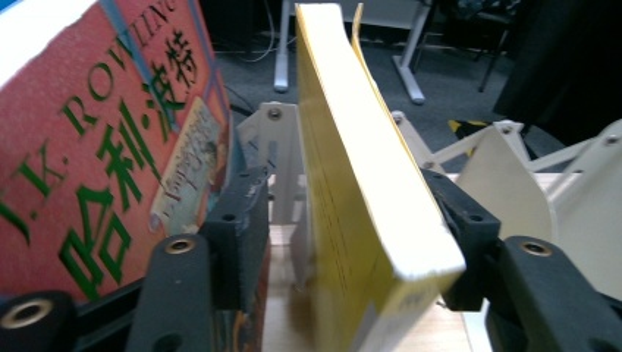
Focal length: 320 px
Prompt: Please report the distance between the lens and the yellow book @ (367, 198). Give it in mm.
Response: approximately 65 mm

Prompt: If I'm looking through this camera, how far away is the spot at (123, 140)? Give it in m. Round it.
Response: approximately 0.09 m

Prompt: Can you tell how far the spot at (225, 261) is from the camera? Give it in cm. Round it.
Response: approximately 7 cm

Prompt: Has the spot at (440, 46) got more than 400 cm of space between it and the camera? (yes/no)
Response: no

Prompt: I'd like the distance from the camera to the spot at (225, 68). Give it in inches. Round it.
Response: approximately 67 in

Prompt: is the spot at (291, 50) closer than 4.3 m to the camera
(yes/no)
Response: yes

